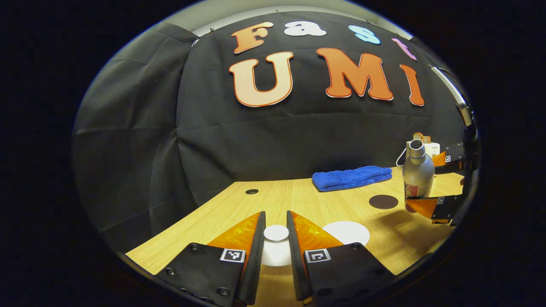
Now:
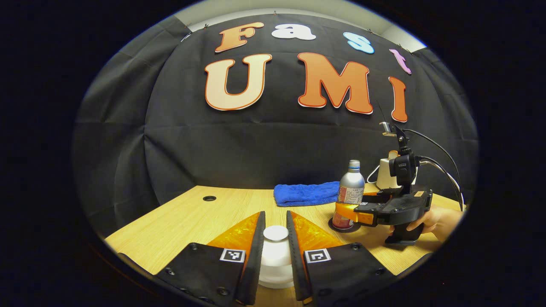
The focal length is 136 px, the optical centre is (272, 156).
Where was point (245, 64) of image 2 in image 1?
[269, 62]
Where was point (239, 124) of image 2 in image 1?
[274, 118]
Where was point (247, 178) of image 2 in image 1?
[286, 169]
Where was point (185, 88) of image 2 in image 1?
[213, 90]
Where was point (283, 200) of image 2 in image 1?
[325, 185]
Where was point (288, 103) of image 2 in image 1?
[316, 95]
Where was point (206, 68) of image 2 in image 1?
[230, 69]
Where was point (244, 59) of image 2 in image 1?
[267, 58]
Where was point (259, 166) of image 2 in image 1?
[297, 156]
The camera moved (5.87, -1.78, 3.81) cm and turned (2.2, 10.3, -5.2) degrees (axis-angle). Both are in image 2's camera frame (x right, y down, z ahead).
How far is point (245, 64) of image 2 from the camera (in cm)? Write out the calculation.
Match in image 1: (269, 62)
Lens distortion: too large to triangulate
Depth ≈ 48.9 cm
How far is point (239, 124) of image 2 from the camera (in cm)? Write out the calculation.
Match in image 1: (274, 118)
Lens distortion: too large to triangulate
Depth ≈ 55.2 cm
